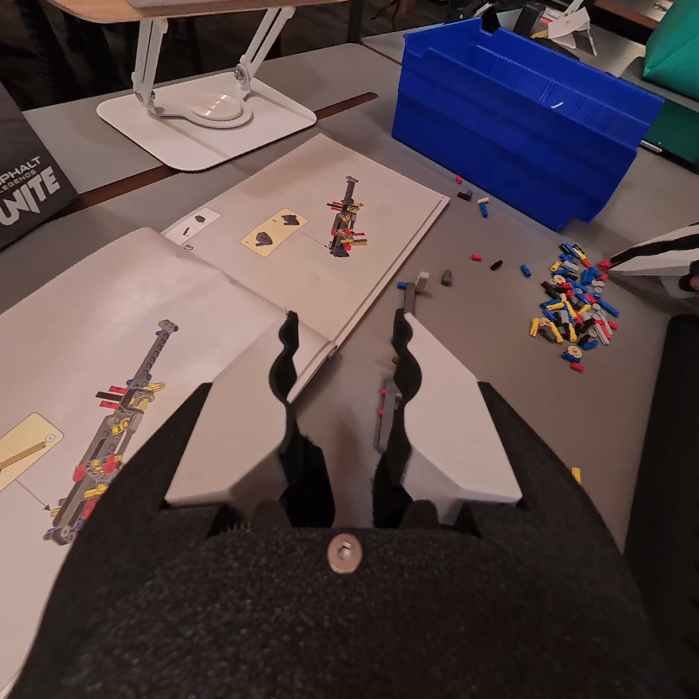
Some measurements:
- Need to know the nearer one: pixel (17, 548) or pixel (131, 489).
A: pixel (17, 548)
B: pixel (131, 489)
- B
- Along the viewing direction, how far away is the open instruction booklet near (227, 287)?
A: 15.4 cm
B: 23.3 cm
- B
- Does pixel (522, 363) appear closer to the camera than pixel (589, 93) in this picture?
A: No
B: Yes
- B
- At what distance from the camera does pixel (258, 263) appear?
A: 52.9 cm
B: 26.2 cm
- B
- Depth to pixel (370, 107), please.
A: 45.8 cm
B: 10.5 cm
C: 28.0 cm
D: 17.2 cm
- A
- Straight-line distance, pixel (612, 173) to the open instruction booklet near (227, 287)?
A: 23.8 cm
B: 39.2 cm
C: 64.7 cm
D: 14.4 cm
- B
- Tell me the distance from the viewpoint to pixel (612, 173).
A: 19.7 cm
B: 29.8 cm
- B
